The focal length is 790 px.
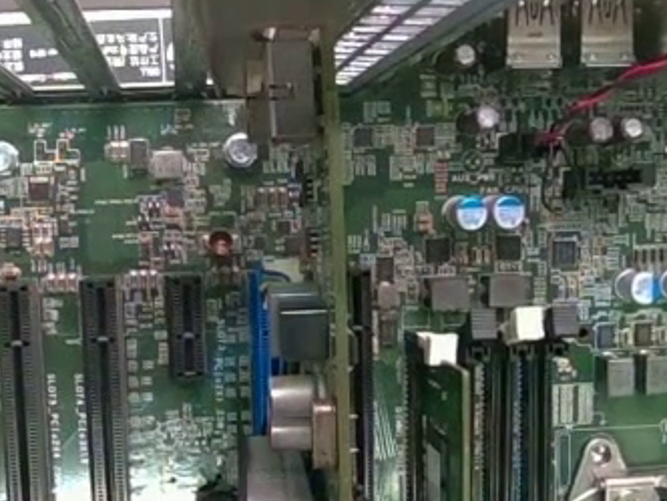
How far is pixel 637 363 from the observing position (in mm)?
214

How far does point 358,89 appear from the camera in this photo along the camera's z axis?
0.20 meters

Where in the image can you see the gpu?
(304, 443)

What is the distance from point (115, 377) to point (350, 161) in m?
0.08

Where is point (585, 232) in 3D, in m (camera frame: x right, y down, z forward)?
(0.065, -0.005, 0.215)

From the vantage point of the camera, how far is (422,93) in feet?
0.67

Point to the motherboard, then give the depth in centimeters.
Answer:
[101,282], 18.4 centimeters

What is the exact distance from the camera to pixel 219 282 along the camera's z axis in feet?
0.65

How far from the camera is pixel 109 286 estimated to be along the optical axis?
0.602ft

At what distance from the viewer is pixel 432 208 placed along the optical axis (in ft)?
0.68

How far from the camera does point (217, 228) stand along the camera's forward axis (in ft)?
0.65

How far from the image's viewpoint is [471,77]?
0.674ft

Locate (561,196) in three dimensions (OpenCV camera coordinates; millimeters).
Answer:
(58, -14, 213)

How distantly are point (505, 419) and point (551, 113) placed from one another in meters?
0.08

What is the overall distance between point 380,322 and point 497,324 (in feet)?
0.09

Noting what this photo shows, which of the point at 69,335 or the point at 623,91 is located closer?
the point at 69,335

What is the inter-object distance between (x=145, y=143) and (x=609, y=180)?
4.52 inches

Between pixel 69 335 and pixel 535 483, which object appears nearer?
pixel 69 335

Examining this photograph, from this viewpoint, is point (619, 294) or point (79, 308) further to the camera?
point (619, 294)
